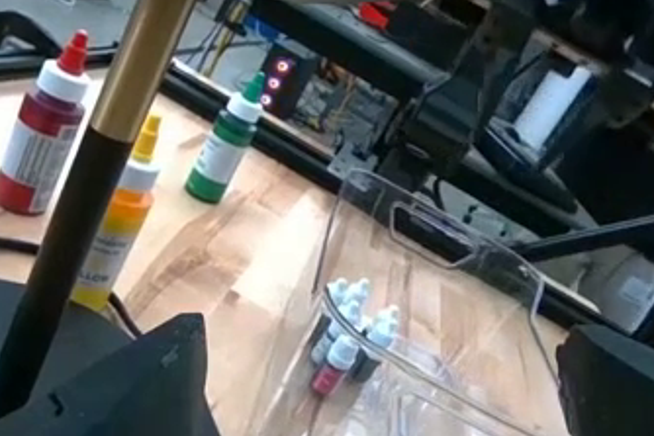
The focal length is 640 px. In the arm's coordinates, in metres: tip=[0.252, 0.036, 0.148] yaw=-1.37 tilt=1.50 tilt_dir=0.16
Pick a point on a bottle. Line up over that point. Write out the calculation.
Bottle: at (49, 114)
Spot straight below the gripper: below the image
Offset right in the image: about -0.147 m
Offset up in the image: about 0.294 m
Image right, in the arm's axes = (cos(yaw), sin(yaw)) = (cos(-1.37), sin(-1.37)) = (0.199, -0.980)
Image up, in the arm's axes = (-sin(yaw), cos(yaw)) = (0.980, 0.199)
Move = offset right * image right + offset up * image up = -0.147 * (0.199, -0.980) + 0.294 * (0.980, 0.199) = (0.259, 0.203) m
Target = tip + move = (0.252, 0.036) + (0.259, 0.203) = (0.511, 0.239) m
Length of the move = sqrt(0.259^2 + 0.203^2) = 0.329 m
Lined up before the move (within 0.02 m)? 0.329 >= 0.02, so no
